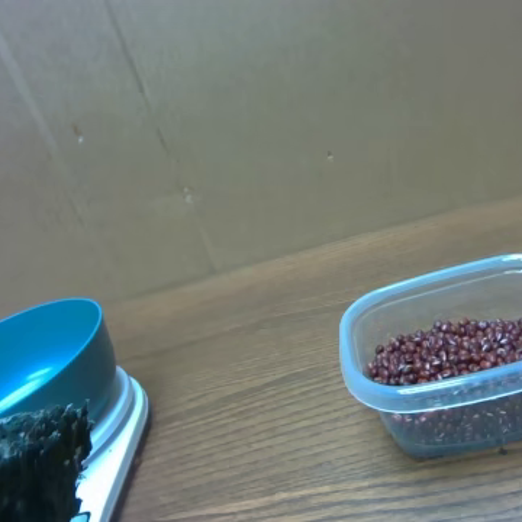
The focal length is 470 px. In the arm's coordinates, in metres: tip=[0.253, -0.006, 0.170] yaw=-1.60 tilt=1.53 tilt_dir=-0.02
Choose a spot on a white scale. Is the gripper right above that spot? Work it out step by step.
White scale: pixel (121, 425)
Going straight down, the gripper lands: below the picture
Error right in the picture ≈ -0.206 m
Error up in the picture ≈ 0.198 m
Picture right, in the arm's axes = (cos(yaw), sin(yaw)) = (cos(-1.60), sin(-1.60)) = (-0.029, -1.000)
Picture up, in the arm's axes = (-sin(yaw), cos(yaw)) = (1.000, -0.029)
Move = error right · picture right + error up · picture up = -0.206 · (-0.029, -1.000) + 0.198 · (1.000, -0.029) = (0.204, 0.200) m
Target = tip + move = (0.253, -0.006) + (0.204, 0.200) = (0.457, 0.194) m
Distance to move = √(0.204² + 0.200²) = 0.286 m
Lined up (within 0.02 m)? 0.286 ≥ 0.02, so no
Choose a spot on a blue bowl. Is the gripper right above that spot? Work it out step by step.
Blue bowl: pixel (36, 363)
Going straight down, the gripper lands: below the picture
Error right in the picture ≈ -0.305 m
Error up in the picture ≈ 0.268 m
Picture right, in the arm's axes = (cos(yaw), sin(yaw)) = (cos(-1.60), sin(-1.60)) = (-0.029, -1.000)
Picture up, in the arm's axes = (-sin(yaw), cos(yaw)) = (1.000, -0.029)
Move = error right · picture right + error up · picture up = -0.305 · (-0.029, -1.000) + 0.268 · (1.000, -0.029) = (0.277, 0.297) m
Target = tip + move = (0.253, -0.006) + (0.277, 0.297) = (0.530, 0.291) m
Distance to move = √(0.277² + 0.297²) = 0.406 m
Lined up (within 0.02 m)? 0.406 ≥ 0.02, so no
